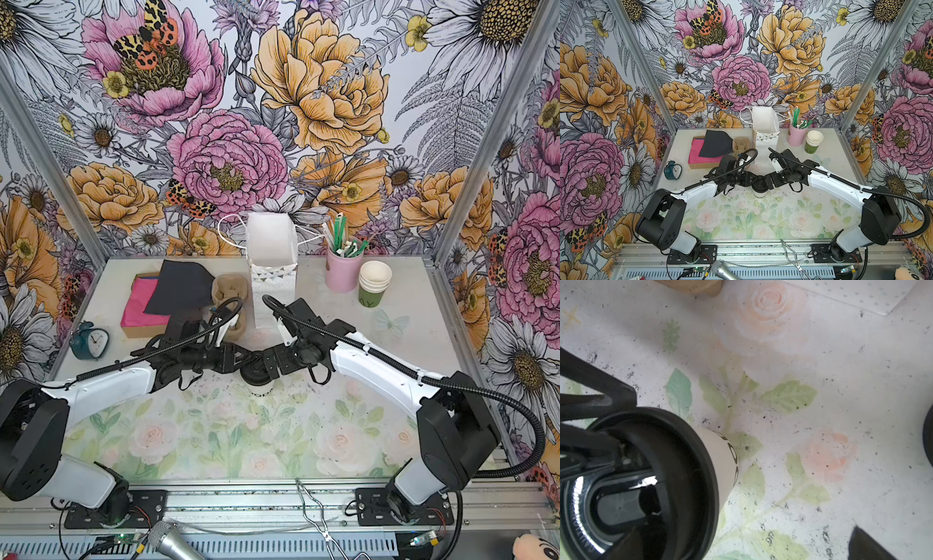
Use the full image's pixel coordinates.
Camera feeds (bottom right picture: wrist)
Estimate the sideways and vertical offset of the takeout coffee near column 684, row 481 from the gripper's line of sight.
Move 2.7 centimetres to the left and 2.1 centimetres up.
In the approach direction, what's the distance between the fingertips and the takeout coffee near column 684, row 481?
Around 1.3 centimetres to go.
